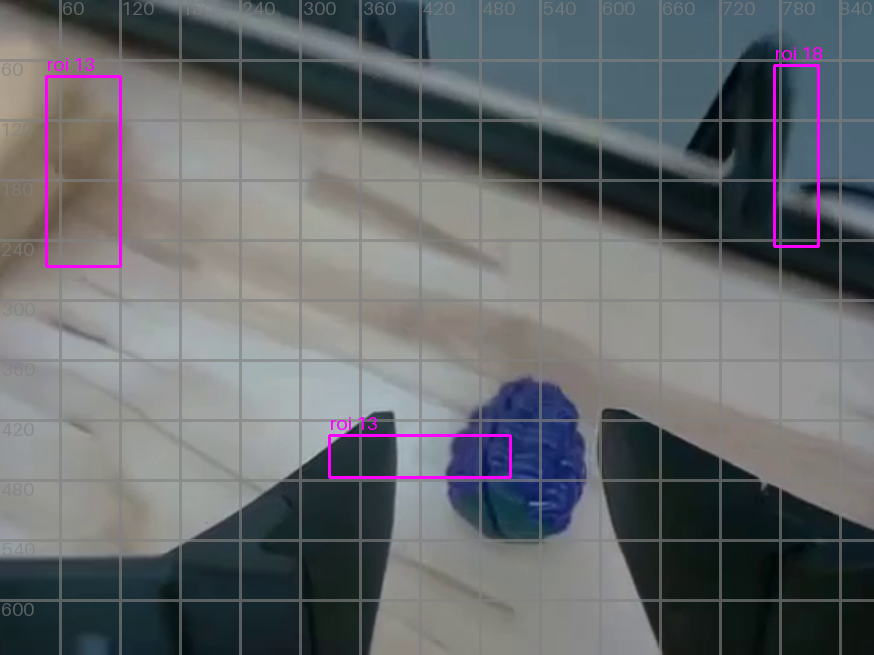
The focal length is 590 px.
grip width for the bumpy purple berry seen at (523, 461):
4.6cm
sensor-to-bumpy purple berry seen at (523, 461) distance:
19.3cm
